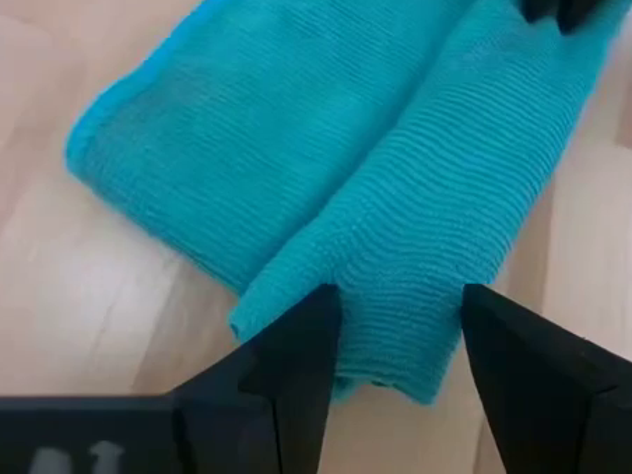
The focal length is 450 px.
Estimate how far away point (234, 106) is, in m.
0.131
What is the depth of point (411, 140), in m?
0.127
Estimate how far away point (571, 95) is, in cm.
14.4
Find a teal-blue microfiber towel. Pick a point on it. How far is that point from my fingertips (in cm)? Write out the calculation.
Where the fingertips would meet: pixel (395, 306), depth: about 11.0 cm
Teal-blue microfiber towel: pixel (326, 143), depth: about 13.3 cm
Ahead = object depth - fingertip depth = 13.3 - 11.0 = 2.3 cm
Right of the fingertips: about -1.8 cm
Down from the fingertips: about -4.3 cm
Straight-line distance = sqrt(ahead^2 + right^2 + down^2) = sqrt(2.3^2 + (-1.8)^2 + (-4.3)^2) = 5.2 cm
